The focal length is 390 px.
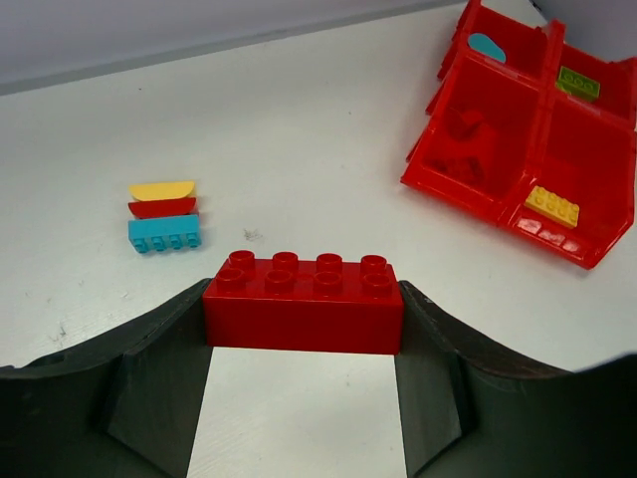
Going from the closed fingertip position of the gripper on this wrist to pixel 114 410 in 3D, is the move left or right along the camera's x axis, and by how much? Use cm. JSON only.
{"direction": "left", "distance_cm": 3.2}

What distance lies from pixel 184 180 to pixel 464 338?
38.7 cm

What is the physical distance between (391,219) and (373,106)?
0.167 m

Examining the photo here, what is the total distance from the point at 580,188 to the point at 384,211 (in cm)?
27.4

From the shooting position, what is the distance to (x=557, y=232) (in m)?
0.429

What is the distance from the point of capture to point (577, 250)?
0.431 meters

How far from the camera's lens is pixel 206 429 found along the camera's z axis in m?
0.333

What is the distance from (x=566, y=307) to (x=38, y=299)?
0.550m

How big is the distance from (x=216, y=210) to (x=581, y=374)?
1.314ft

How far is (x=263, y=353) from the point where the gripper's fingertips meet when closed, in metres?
0.237

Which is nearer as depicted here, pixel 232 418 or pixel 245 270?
pixel 245 270

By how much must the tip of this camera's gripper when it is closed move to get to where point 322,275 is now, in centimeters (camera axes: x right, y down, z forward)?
(0.8, -0.7, -2.0)

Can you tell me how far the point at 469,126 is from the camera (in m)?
0.487

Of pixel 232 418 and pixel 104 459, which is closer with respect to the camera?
pixel 104 459

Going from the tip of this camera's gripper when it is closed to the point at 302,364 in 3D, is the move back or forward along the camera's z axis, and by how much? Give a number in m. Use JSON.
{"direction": "forward", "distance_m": 0.219}

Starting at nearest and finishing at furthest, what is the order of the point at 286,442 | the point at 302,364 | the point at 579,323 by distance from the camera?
1. the point at 286,442
2. the point at 302,364
3. the point at 579,323

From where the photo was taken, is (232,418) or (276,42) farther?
(276,42)

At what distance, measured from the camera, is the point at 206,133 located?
0.451m

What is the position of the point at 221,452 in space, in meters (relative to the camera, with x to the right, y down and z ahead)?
(-0.079, 0.177, 0.328)

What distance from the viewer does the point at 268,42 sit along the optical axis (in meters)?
0.525

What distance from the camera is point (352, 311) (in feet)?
0.393

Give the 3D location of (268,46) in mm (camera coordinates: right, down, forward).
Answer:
(-62, -268, 523)

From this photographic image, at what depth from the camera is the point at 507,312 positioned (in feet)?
1.401

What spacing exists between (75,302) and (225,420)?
6.91 inches

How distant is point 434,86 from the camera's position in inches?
21.56

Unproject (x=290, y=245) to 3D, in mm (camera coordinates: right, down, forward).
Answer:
(-26, 1, 414)

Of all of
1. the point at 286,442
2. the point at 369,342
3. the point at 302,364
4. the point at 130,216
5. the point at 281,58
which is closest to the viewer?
the point at 369,342
